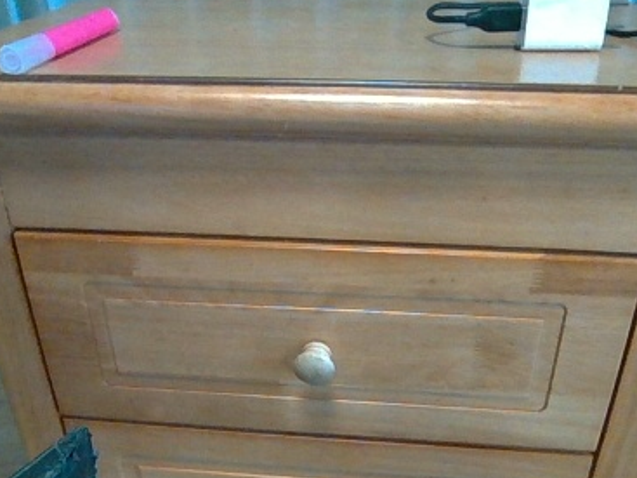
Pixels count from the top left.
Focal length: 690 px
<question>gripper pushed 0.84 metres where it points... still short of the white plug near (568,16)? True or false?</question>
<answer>False</answer>
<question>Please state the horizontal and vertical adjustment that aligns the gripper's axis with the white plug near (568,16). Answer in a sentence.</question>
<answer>That's 0.137 metres to the right and 0.009 metres up.</answer>
